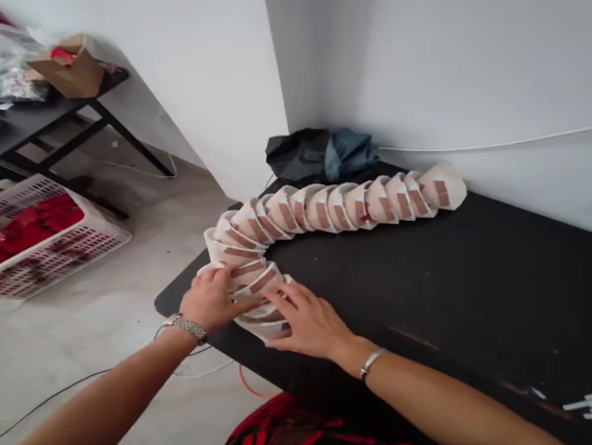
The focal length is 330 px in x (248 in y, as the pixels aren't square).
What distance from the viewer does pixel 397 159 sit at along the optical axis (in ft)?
2.237

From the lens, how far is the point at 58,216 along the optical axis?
1.386 m

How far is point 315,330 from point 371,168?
42.3cm

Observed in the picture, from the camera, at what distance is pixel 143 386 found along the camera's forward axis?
0.358 metres

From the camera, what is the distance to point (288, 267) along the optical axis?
0.631m

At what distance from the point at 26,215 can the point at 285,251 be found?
4.901ft

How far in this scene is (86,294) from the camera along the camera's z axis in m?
1.386

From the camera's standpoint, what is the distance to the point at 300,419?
0.418 m

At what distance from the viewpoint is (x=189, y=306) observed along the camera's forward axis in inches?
18.55

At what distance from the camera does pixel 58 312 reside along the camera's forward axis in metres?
1.376

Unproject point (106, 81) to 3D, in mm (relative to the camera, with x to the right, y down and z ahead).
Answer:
(-557, -551, 947)

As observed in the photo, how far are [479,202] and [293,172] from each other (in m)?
0.395

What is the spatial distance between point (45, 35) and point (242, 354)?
1182mm

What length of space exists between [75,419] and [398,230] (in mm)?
590

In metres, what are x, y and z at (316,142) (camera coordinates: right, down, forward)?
(0.039, -0.210, 0.649)

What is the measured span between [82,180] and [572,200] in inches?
76.79

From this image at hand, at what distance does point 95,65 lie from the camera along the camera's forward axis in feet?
2.999

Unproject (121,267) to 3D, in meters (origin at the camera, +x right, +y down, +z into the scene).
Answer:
(-0.777, 0.265, 1.434)
